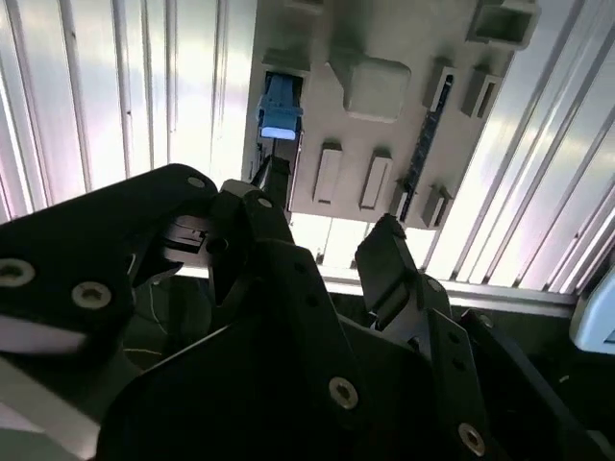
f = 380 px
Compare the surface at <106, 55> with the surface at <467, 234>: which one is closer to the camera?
The surface at <106, 55>
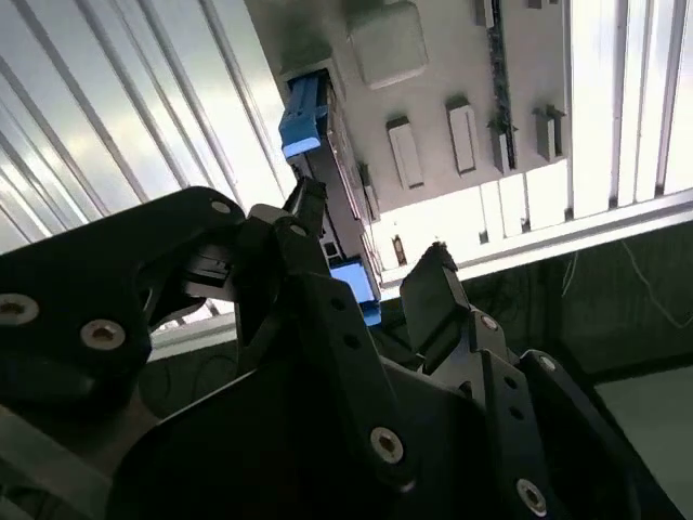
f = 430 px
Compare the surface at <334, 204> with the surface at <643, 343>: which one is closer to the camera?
The surface at <334, 204>
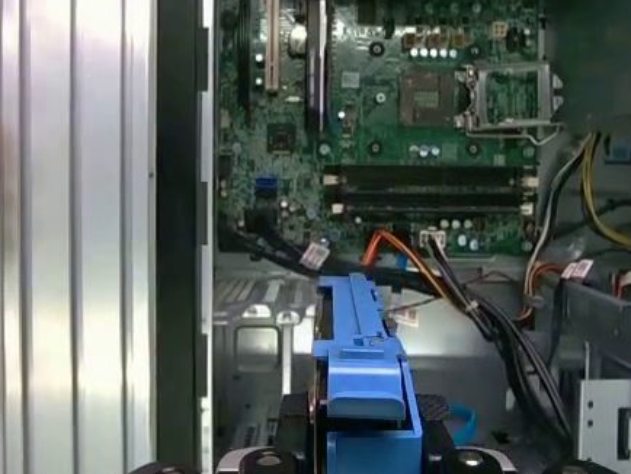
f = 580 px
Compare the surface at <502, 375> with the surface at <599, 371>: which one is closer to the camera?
The surface at <599, 371>
